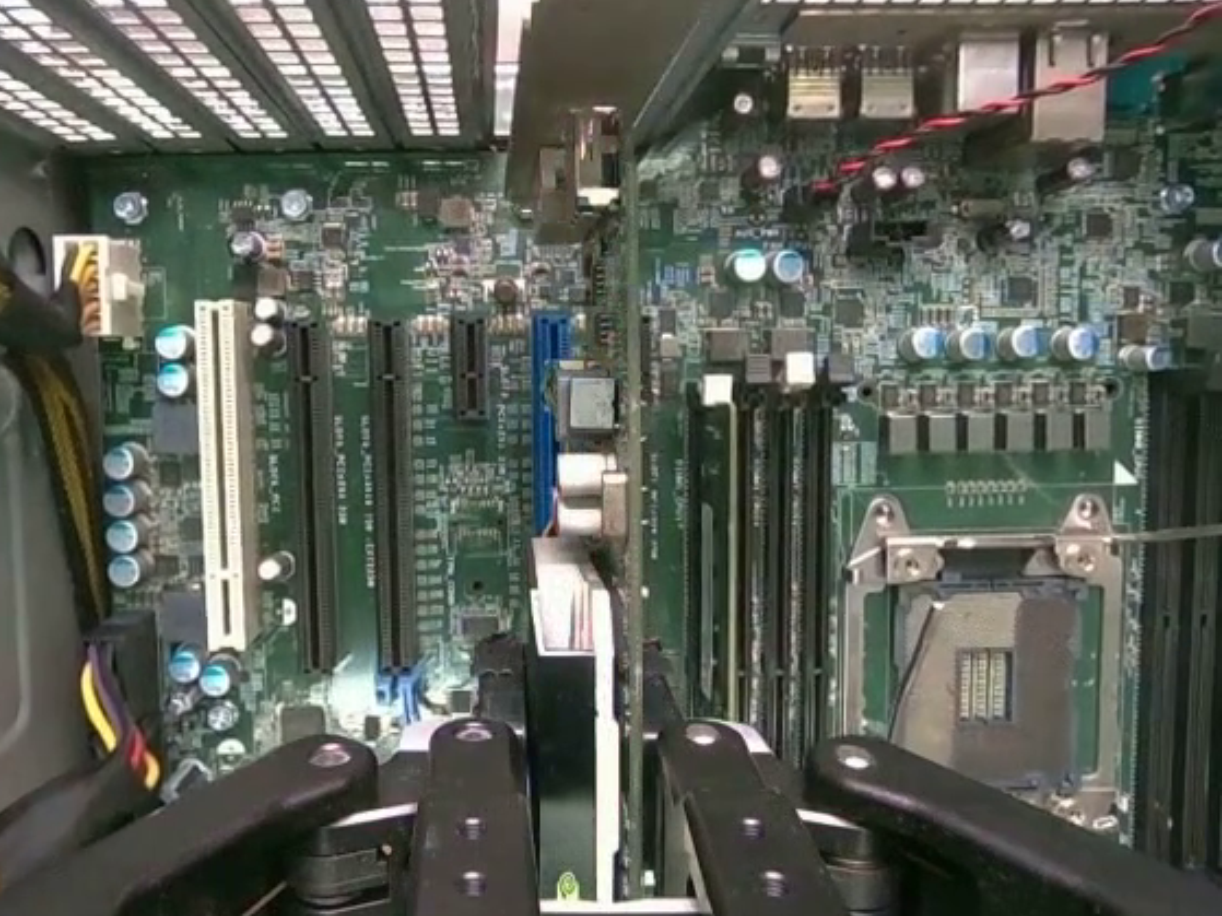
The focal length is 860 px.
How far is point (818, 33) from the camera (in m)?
0.194
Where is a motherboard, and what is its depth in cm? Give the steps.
Position in the image: (899, 363)
Edges: (105, 464), (1147, 475)
Size in the image = sqrt((1147 - 105)**2 + (475 - 464)**2) = 1042 px
Physical size ~ 27.1 cm
Distance from the camera = focal length * physical size / size in the image = 860 * 27.1 / 1042 = 22.4 cm
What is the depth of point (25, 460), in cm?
19.6
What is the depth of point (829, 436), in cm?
22.0
